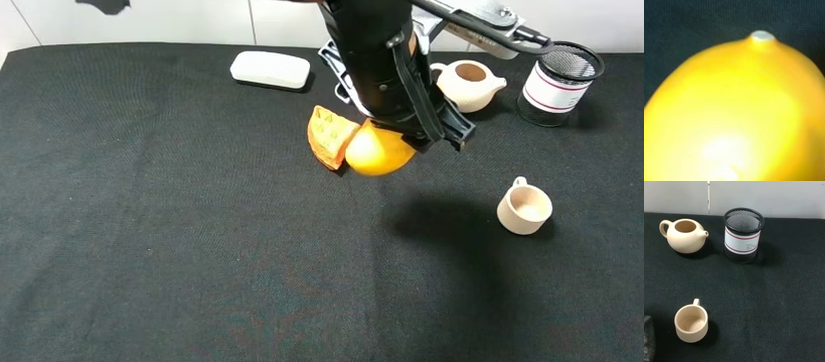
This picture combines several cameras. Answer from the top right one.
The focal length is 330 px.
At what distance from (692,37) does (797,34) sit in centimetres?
7.9

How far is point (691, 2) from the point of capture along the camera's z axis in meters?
0.251

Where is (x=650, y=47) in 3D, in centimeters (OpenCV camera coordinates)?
(-6.3, -3.2, 24.9)

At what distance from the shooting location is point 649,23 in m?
0.249

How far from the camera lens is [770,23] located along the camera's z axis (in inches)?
9.96

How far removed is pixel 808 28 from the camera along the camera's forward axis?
0.253 meters

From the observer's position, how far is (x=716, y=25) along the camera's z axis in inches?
9.88

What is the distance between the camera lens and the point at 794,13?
0.833 ft

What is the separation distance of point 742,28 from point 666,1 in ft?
0.200

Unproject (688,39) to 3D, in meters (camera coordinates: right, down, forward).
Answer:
(-0.034, -0.038, 0.250)

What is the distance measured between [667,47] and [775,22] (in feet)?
0.272

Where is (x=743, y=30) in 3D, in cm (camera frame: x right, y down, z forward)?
(0.7, -4.6, 25.2)

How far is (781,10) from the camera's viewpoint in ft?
0.834

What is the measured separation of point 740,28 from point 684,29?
1.65 inches

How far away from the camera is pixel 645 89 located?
248mm

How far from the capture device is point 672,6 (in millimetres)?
250

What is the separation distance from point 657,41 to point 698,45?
31mm
